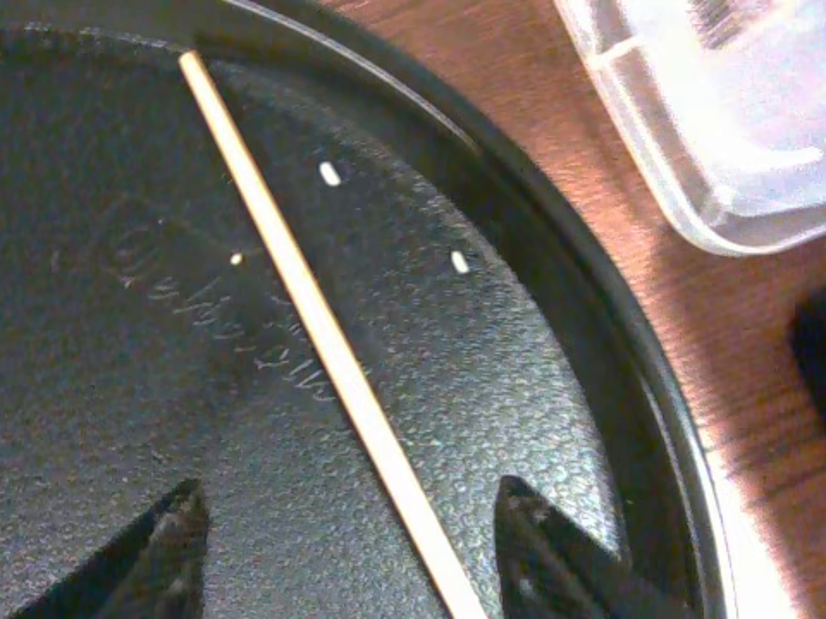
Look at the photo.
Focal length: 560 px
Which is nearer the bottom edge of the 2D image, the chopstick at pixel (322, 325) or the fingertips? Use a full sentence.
The fingertips are nearer the bottom of the 2D image than the chopstick at pixel (322, 325).
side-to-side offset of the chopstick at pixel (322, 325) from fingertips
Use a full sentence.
Compared with the fingertips, the chopstick at pixel (322, 325) sits off to the side by 0.8 centimeters to the left.
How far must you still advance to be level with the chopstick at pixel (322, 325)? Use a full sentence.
The fingertips would draw level with the chopstick at pixel (322, 325) after a forward move of 6.2 centimeters.
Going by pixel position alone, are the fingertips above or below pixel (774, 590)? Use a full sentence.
The fingertips appear above pixel (774, 590) in the photo.
